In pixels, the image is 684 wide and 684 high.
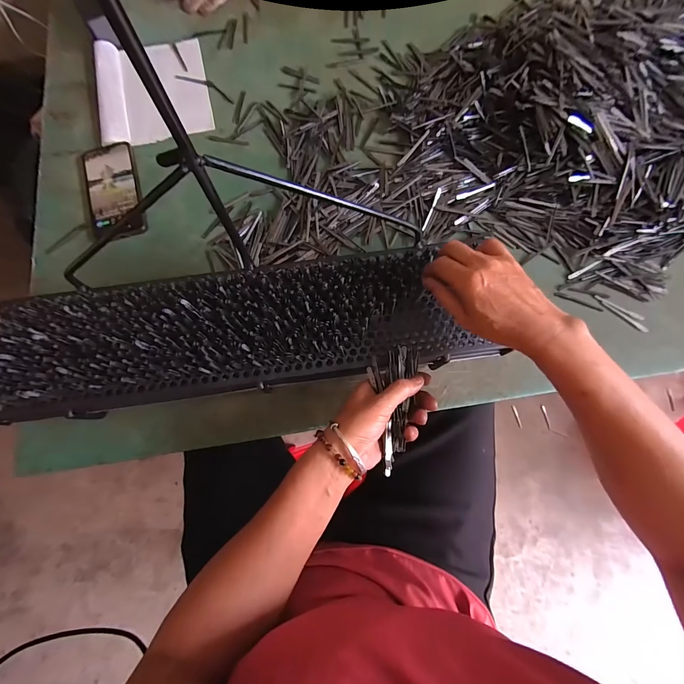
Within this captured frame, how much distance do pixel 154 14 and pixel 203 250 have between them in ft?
1.55

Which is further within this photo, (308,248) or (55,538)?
(55,538)

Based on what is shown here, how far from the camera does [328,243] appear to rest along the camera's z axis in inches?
18.57

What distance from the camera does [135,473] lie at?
977 millimetres

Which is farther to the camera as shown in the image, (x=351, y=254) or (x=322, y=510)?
(x=351, y=254)

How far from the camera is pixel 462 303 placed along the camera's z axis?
30.0 cm

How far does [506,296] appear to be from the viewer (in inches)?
11.01

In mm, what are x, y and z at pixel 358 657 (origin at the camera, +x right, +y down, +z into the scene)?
(11, 206, 211)

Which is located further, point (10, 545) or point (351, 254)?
point (10, 545)

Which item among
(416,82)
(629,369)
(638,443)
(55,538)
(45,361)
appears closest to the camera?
(638,443)

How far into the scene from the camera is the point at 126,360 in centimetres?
35.0

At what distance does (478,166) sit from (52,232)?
660mm

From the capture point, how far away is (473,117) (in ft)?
1.64

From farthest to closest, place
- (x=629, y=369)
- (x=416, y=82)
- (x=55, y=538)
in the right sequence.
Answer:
(x=55, y=538) → (x=416, y=82) → (x=629, y=369)

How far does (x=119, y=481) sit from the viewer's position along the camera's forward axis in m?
0.97

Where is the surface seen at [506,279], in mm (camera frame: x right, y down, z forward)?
(144, -54, 282)

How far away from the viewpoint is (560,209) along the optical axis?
47.5cm

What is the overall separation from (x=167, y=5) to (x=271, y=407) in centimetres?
75.4

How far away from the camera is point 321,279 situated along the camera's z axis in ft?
1.22

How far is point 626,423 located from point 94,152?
0.75m

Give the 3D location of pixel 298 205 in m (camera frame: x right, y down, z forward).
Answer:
(-0.064, -0.203, 0.479)

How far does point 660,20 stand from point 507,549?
1165mm

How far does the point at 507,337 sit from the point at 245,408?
1.012ft
